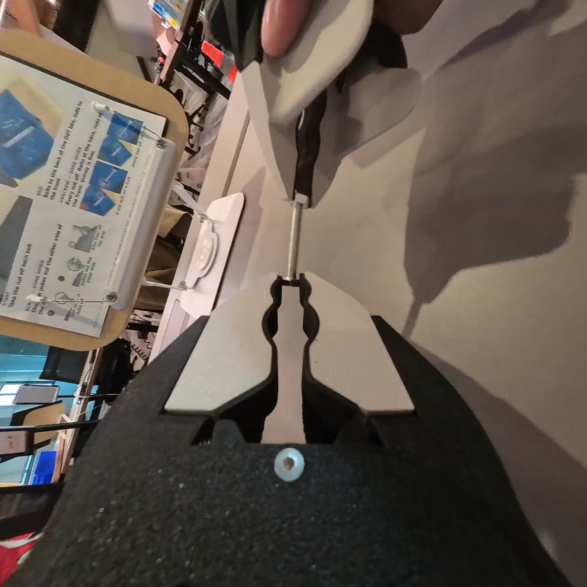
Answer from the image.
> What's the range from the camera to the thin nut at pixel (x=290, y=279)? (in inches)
5.1 in
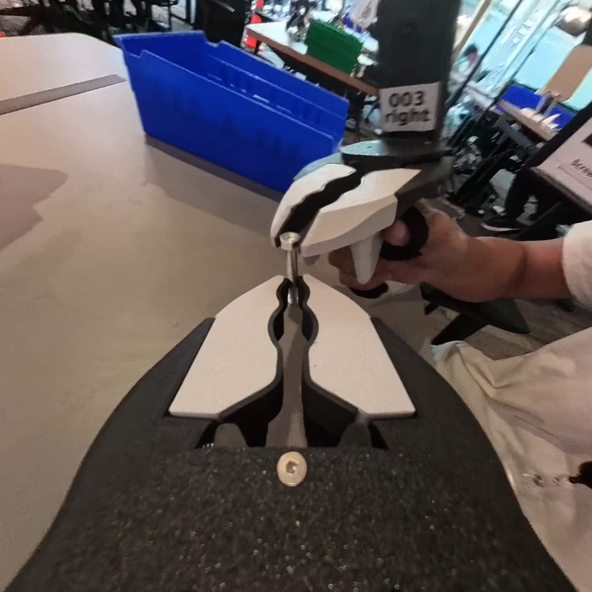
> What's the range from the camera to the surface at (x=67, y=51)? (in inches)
17.9 in
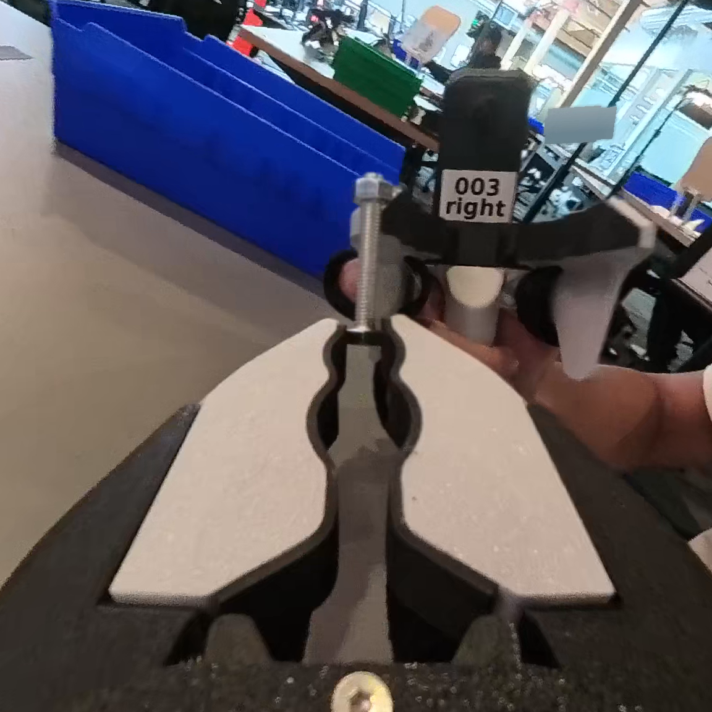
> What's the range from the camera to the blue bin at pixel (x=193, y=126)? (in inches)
15.6 in
